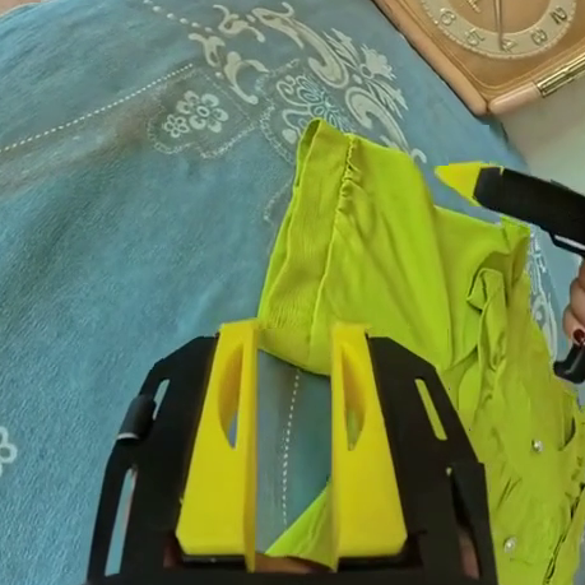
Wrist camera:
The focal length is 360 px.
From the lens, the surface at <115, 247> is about 15.6 cm away.
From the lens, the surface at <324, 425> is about 18.9 cm away.
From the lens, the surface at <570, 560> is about 29.5 cm away.
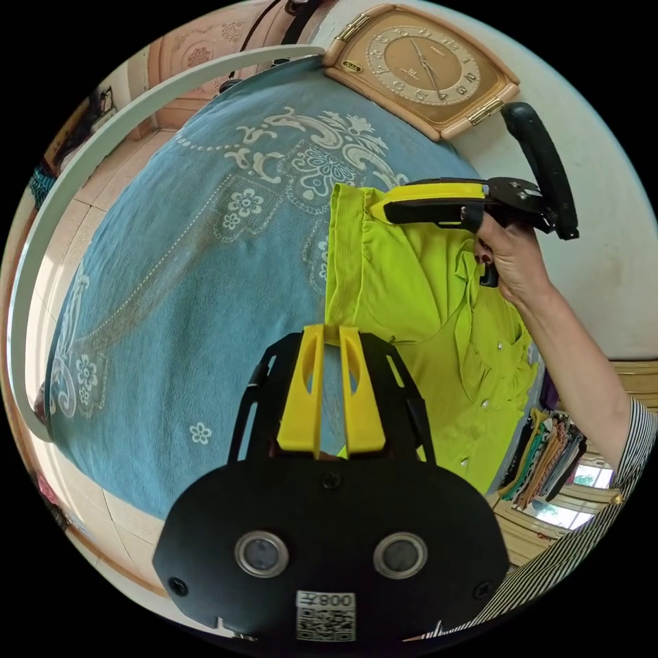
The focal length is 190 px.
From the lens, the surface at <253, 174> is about 17.2 cm away.
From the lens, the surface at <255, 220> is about 17.9 cm away.
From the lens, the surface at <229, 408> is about 17.1 cm away.
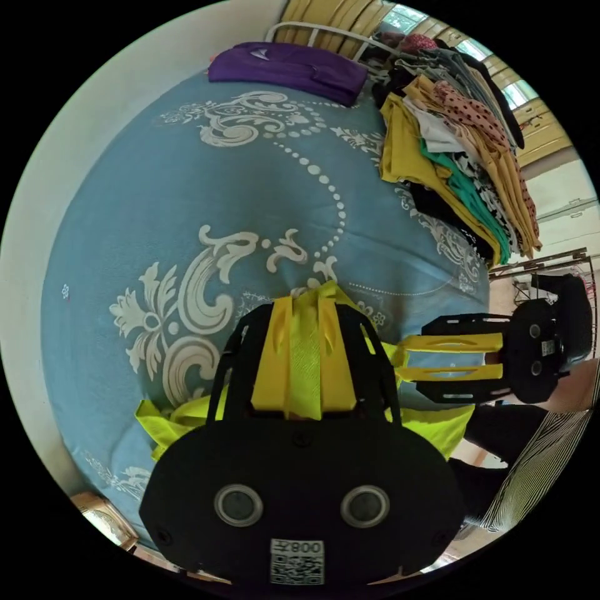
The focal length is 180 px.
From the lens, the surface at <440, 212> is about 24.0 cm away.
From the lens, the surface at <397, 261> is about 23.6 cm away.
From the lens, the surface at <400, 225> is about 24.1 cm away.
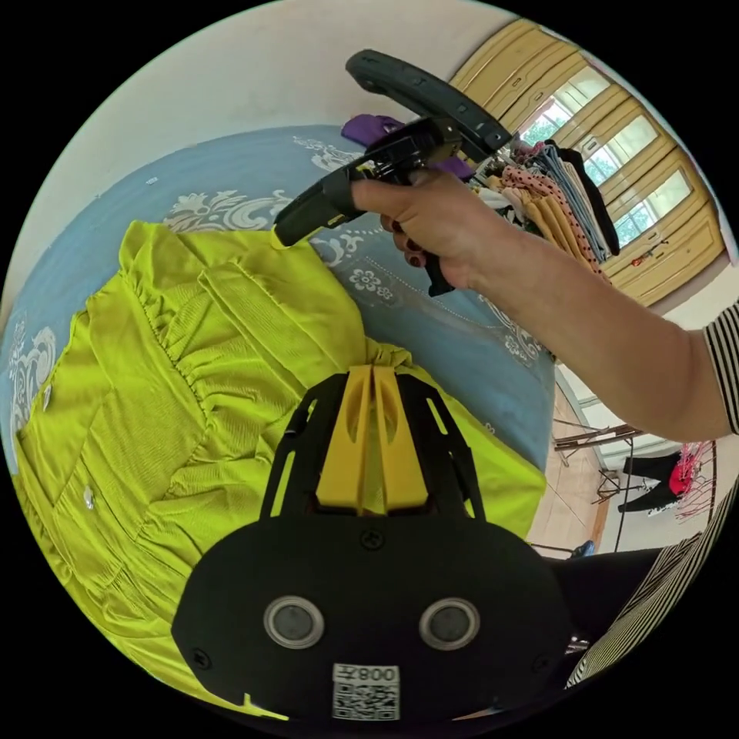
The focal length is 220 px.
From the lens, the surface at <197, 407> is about 13.5 cm away.
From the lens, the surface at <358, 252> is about 26.1 cm away.
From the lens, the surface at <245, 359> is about 15.8 cm away.
